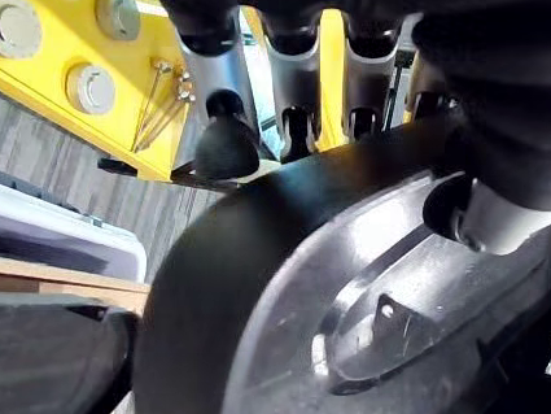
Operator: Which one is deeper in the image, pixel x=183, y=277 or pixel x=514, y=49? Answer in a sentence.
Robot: In this photo, of pixel x=514, y=49 and pixel x=183, y=277, the more distant one is pixel x=183, y=277.
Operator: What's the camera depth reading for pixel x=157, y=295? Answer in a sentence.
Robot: The range from the camera to pixel x=157, y=295 is 10.9 cm.
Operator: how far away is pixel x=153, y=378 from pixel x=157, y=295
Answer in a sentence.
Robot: The distance from pixel x=157, y=295 to pixel x=153, y=378 is 2.0 cm.
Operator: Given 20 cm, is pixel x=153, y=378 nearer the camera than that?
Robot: yes
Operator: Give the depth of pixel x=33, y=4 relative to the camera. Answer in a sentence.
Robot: In camera coordinates, pixel x=33, y=4 has a depth of 69.8 cm.
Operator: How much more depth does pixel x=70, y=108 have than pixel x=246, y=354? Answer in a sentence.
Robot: Pixel x=70, y=108 is farther from the camera than pixel x=246, y=354 by 72.4 cm.
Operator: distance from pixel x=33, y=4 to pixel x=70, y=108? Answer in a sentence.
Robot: As the crow flies, pixel x=33, y=4 to pixel x=70, y=108 is 17.2 cm.
